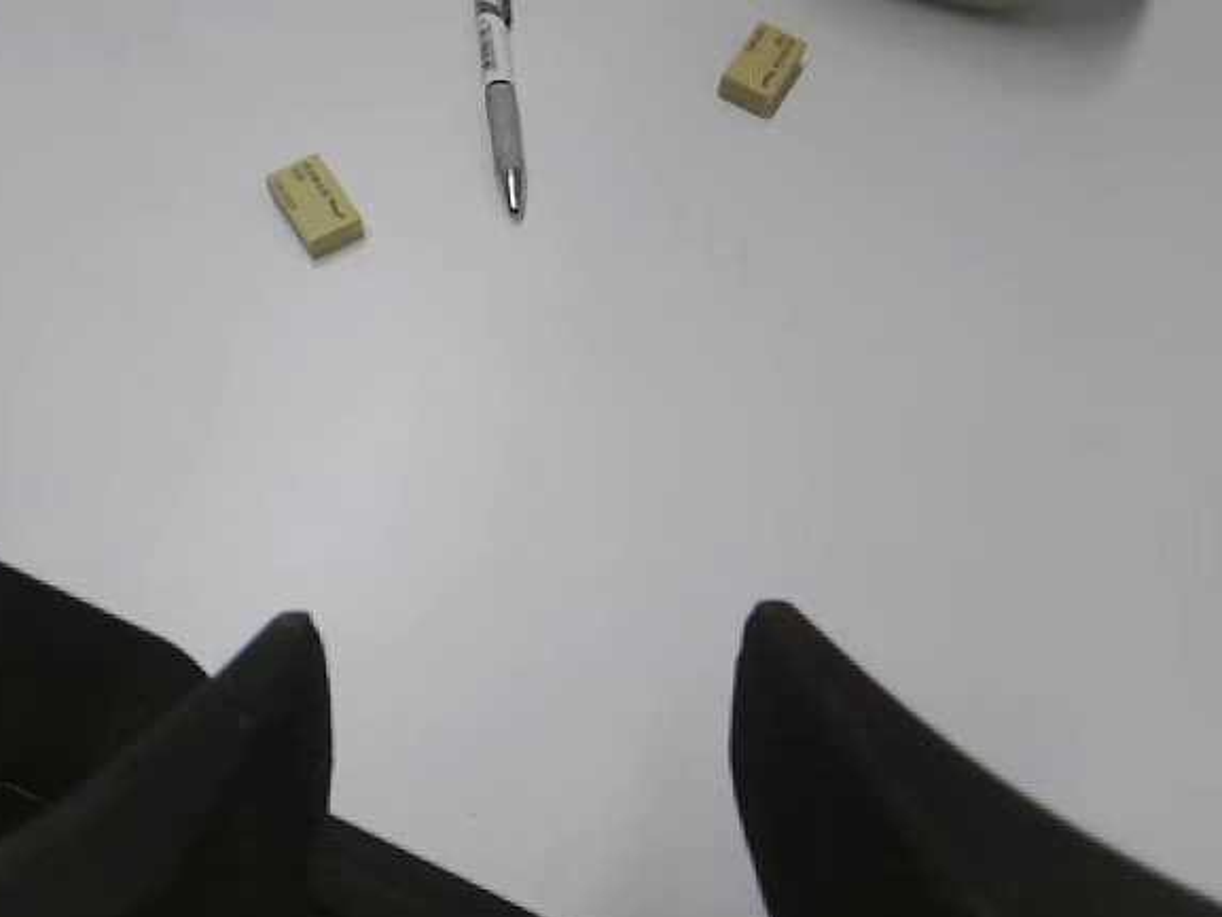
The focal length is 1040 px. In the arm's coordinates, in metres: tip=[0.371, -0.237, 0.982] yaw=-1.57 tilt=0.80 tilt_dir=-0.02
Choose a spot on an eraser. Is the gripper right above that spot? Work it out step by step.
Eraser: pixel (325, 221)
Going straight down, the gripper lands at: (515, 804)
Error right in the image: about -0.066 m
Error up in the image: about 0.193 m
Image right, in the arm's axes = (cos(yaw), sin(yaw)) = (cos(-1.57), sin(-1.57)) = (0.001, -1.000)
Image up, in the arm's axes = (-sin(yaw), cos(yaw)) = (1.000, 0.001)
Move = error right * image right + error up * image up = -0.066 * (0.001, -1.000) + 0.193 * (1.000, 0.001) = (0.193, 0.066) m
Goal = tip + move = (0.371, -0.237) + (0.193, 0.066) = (0.564, -0.171) m
Distance to move = sqrt(0.193^2 + 0.066^2) = 0.204 m
Lined up (within 0.02 m)? 0.204 >= 0.02, so no
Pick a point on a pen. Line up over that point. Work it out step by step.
Pen: pixel (494, 43)
Going straight down, the gripper lands at: (515, 804)
Error right in the image: about -0.008 m
Error up in the image: about 0.275 m
Image right, in the arm's axes = (cos(yaw), sin(yaw)) = (cos(-1.57), sin(-1.57)) = (0.001, -1.000)
Image up, in the arm's axes = (-sin(yaw), cos(yaw)) = (1.000, 0.001)
Move = error right * image right + error up * image up = -0.008 * (0.001, -1.000) + 0.275 * (1.000, 0.001) = (0.275, 0.008) m
Goal = tip + move = (0.371, -0.237) + (0.275, 0.008) = (0.646, -0.229) m
Distance to move = sqrt(0.275^2 + 0.008^2) = 0.275 m
Already lined up (within 0.02 m)? 0.275 >= 0.02, so no
